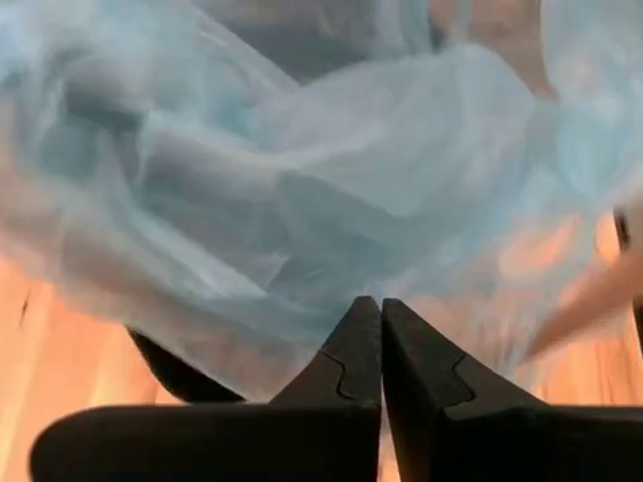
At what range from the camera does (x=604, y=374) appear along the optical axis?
17.22 inches

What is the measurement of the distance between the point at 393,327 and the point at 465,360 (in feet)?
0.062

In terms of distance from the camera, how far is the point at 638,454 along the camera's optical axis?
0.112 ft

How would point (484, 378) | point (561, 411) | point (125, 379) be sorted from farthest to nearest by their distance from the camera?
point (125, 379)
point (484, 378)
point (561, 411)

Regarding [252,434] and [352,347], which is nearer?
[252,434]

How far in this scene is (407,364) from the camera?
0.244 ft

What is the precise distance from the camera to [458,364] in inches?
2.70

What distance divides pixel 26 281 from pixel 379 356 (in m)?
0.357

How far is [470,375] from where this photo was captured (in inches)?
2.55

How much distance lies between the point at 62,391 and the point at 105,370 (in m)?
0.030

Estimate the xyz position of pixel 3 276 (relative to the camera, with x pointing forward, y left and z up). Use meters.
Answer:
(0.340, 0.241, -0.027)

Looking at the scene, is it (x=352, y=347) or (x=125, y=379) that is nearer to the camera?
(x=352, y=347)

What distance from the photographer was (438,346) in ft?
0.249

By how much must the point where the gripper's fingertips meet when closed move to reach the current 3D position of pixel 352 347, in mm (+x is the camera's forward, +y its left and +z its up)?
(-32, 11, 1)

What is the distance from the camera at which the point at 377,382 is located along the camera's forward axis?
0.212 ft

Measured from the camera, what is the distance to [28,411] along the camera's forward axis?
1.029ft

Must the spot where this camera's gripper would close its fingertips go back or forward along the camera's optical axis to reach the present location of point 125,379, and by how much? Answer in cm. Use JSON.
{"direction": "forward", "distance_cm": 22.6}

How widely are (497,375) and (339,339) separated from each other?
1.12 inches

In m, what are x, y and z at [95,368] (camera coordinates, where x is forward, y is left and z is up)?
(0.333, 0.169, -0.096)

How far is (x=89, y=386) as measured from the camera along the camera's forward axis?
0.328m

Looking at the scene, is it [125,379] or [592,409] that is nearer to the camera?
[592,409]

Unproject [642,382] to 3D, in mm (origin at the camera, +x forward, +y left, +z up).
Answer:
(445, -348, -153)

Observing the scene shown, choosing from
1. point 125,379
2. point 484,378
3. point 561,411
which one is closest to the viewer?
point 561,411

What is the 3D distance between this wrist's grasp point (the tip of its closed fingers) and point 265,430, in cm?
7.7

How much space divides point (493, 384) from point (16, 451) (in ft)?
1.174

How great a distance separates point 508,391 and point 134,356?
336 millimetres
